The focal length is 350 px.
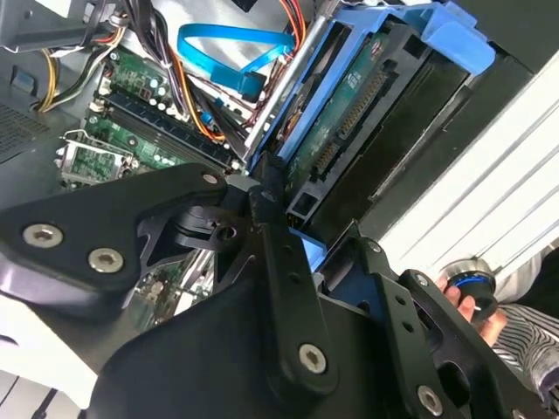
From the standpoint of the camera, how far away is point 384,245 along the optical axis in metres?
0.440

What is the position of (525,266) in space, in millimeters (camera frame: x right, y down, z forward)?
(477, 113, 661)

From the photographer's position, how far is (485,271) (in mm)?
435

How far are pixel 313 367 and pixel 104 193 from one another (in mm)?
61

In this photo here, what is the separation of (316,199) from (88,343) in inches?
3.36

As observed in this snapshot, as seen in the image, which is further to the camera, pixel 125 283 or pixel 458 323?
pixel 458 323

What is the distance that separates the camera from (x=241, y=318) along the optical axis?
0.240ft

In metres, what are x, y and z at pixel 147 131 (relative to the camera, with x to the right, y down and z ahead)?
(-0.130, -0.076, 0.343)

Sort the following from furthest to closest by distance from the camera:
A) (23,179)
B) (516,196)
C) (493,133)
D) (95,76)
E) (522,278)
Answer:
(522,278), (516,196), (493,133), (95,76), (23,179)

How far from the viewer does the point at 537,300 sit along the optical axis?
681 millimetres

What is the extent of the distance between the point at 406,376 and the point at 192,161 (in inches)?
13.05

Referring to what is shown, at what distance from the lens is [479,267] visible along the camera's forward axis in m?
0.433

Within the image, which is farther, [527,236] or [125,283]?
[527,236]

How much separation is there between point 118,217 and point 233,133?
0.224m

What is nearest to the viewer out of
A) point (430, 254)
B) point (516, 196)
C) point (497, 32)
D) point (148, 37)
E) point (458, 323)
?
point (458, 323)

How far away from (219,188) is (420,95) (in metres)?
0.069

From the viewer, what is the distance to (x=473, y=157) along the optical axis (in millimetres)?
375

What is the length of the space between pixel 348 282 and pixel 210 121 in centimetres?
25.2

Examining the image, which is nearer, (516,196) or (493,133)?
(493,133)

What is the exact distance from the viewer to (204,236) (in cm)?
10.6

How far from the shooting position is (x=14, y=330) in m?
0.064

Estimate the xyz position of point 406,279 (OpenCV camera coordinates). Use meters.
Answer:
(0.043, 0.024, 0.116)

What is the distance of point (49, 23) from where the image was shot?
223 mm
